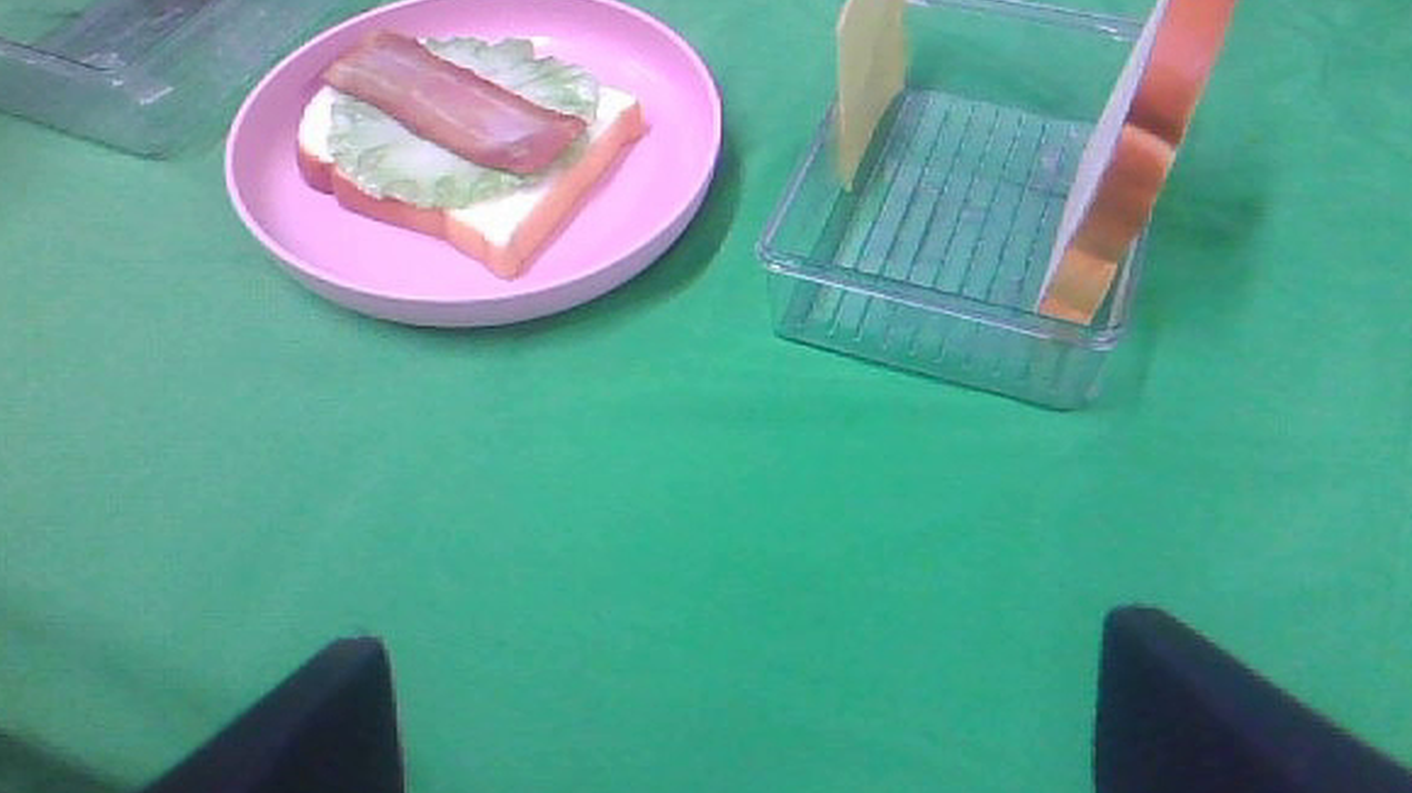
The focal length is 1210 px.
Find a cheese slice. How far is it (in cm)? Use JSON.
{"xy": [870, 35], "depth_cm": 51.1}
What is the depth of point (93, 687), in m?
0.386
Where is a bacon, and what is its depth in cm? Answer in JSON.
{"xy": [449, 105], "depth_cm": 51.4}
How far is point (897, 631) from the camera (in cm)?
39.4
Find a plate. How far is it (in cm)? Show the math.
Location: (383, 271)
Edge pixels: (227, 155), (716, 155)
Size in the image = 716 - 227 = 489 px
Actual size ≈ 20.4 cm
Distance = focal length * actual size / size in the image = 1210 * 20.4 / 489 = 50.5 cm
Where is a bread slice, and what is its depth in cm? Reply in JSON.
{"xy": [502, 229], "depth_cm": 48.6}
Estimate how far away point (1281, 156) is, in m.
0.547
